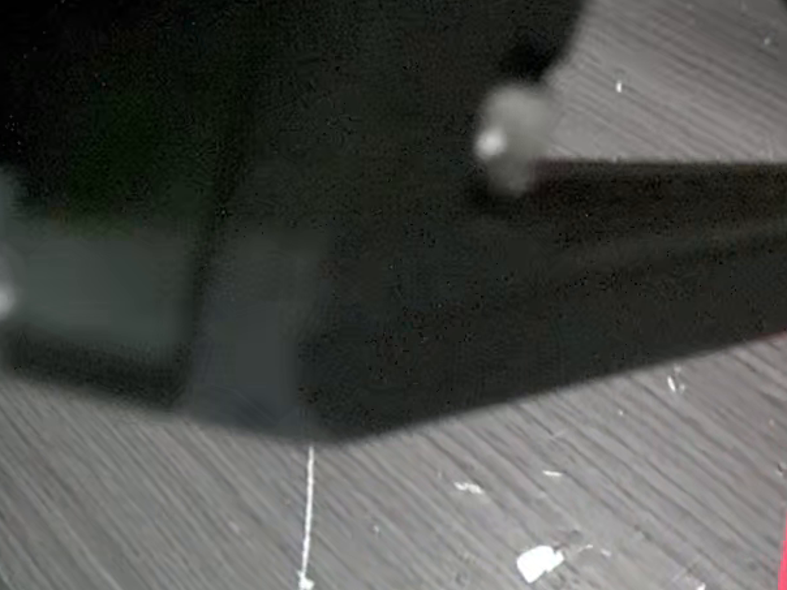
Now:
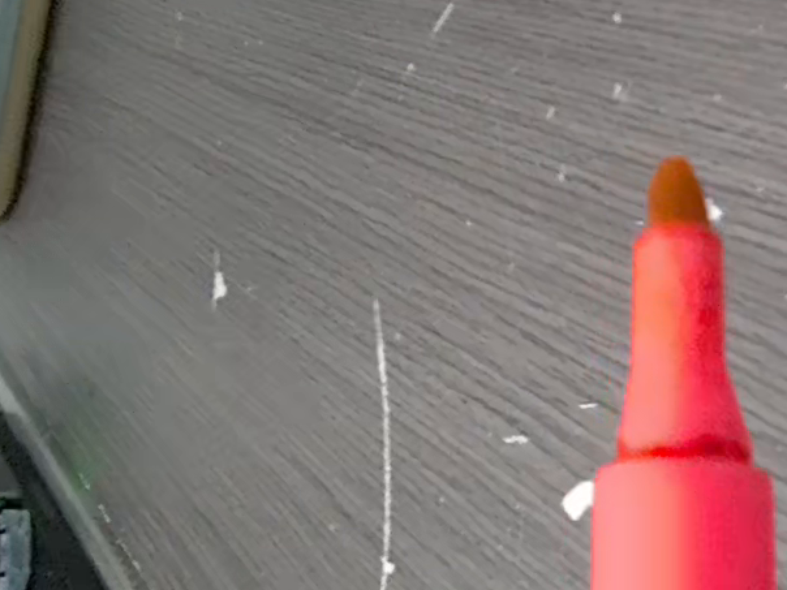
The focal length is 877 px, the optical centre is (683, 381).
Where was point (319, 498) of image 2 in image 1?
[219, 493]
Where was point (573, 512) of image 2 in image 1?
[529, 574]
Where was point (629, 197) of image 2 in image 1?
hidden
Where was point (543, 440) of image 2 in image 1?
[501, 496]
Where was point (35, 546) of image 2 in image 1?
out of view
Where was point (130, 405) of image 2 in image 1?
out of view
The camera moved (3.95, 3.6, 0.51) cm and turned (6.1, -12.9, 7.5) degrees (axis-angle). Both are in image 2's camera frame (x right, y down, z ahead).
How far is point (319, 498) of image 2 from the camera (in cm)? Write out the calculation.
Match in image 1: (219, 493)
Lens distortion: small, but non-square pixels can throw off triangulation
Estimated depth ≈ 24.8 cm
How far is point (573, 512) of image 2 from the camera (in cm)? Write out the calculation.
Match in image 1: (529, 574)
Lens distortion: small, but non-square pixels can throw off triangulation
Estimated depth ≈ 18.8 cm
